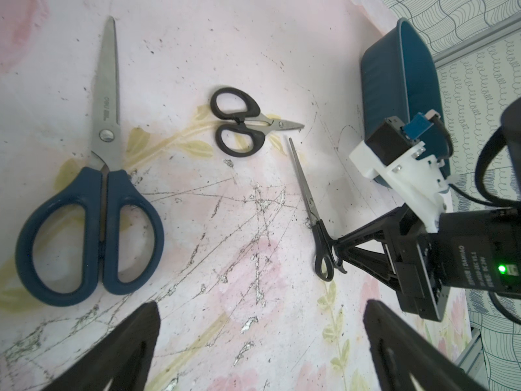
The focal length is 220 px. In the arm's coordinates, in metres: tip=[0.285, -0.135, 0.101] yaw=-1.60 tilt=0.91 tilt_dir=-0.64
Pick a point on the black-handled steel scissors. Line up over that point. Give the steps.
Black-handled steel scissors: at (256, 131)
Going straight down, the gripper lands at: (194, 287)
Error right in the picture ≈ 0.048 m
Error up in the picture ≈ 0.128 m
Picture right, in the arm's axes = (cos(yaw), sin(yaw)) = (cos(-1.60), sin(-1.60)) = (-0.029, -1.000)
Picture up, in the arm's axes = (-sin(yaw), cos(yaw)) = (1.000, -0.029)
Move = error right · picture right + error up · picture up = 0.048 · (-0.029, -1.000) + 0.128 · (1.000, -0.029) = (0.127, -0.052) m
Goal = tip + move = (0.285, -0.135) + (0.127, -0.052) = (0.412, -0.187) m
Distance to move = √(0.127² + (-0.052)²) = 0.137 m
Lined up already (within 0.02 m)? 0.137 ≥ 0.02, so no
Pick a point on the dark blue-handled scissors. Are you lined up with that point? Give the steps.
Dark blue-handled scissors: at (82, 193)
Going straight down, the gripper lands at: (194, 287)
Error right in the picture ≈ -0.072 m
Error up in the picture ≈ 0.055 m
Picture right, in the arm's axes = (cos(yaw), sin(yaw)) = (cos(-1.60), sin(-1.60)) = (-0.029, -1.000)
Picture up, in the arm's axes = (-sin(yaw), cos(yaw)) = (1.000, -0.029)
Move = error right · picture right + error up · picture up = -0.072 · (-0.029, -1.000) + 0.055 · (1.000, -0.029) = (0.057, 0.070) m
Goal = tip + move = (0.285, -0.135) + (0.057, 0.070) = (0.342, -0.065) m
Distance to move = √(0.057² + 0.070²) = 0.090 m
Lined up (within 0.02 m)? 0.090 ≥ 0.02, so no
